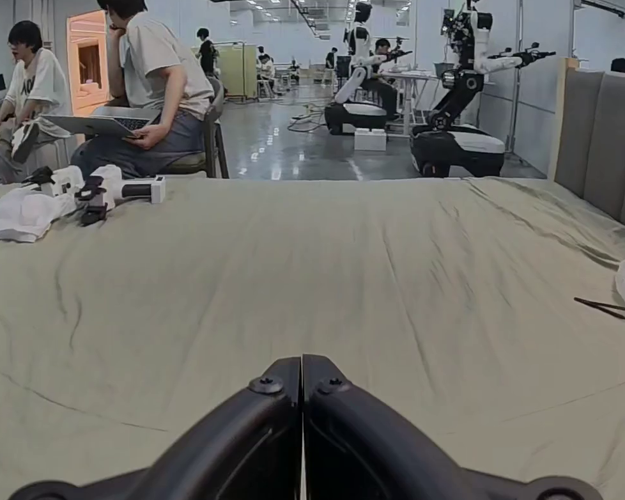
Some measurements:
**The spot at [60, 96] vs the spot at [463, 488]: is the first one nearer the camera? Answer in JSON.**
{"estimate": false}

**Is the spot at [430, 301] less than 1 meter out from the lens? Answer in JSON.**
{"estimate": true}

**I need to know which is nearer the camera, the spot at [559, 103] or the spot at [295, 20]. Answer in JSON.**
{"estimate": "spot at [559, 103]"}

